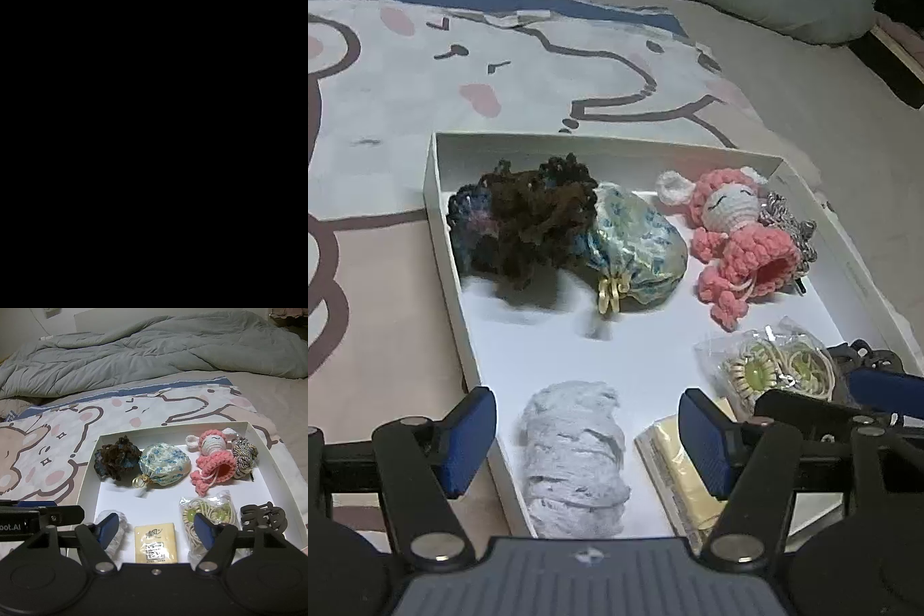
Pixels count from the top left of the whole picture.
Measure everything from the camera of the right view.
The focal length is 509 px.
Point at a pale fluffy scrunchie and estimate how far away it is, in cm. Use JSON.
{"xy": [576, 458], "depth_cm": 20.6}
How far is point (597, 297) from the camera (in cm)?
31.6
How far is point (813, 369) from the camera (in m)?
0.298
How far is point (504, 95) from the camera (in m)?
0.408
